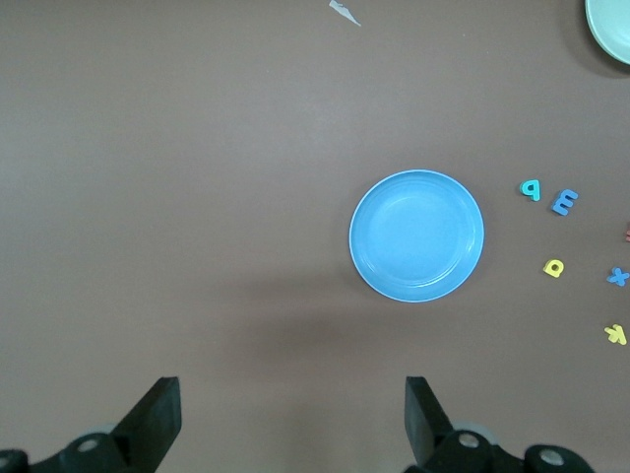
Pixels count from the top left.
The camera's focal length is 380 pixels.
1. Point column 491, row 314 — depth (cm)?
Roughly 59.7 centimeters
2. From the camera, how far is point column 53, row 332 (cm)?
Roughly 61.4 centimeters
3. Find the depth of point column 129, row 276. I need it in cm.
Roughly 59.9 centimeters
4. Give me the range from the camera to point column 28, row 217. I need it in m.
Roughly 0.588 meters
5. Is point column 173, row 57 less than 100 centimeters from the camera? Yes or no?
Yes
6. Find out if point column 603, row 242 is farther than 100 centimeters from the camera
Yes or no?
No
